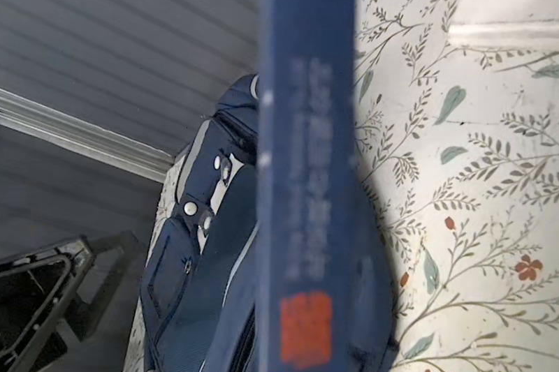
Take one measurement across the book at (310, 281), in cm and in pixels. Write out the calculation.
Physical size ≈ 1.1 cm
Edges: (257, 280), (351, 282)
Size in pixels = √((351 - 257)² + (282 - 280)²) = 94 px
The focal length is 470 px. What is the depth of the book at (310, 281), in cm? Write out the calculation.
Depth = focal length · physical size / size in pixels = 470 · 1.1 / 94 = 5.5 cm
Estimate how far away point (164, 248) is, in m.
0.619
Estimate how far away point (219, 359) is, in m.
0.336
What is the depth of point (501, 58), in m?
0.321
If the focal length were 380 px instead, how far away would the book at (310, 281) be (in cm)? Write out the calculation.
Depth = focal length · physical size / size in pixels = 380 · 1.1 / 94 = 4.4 cm
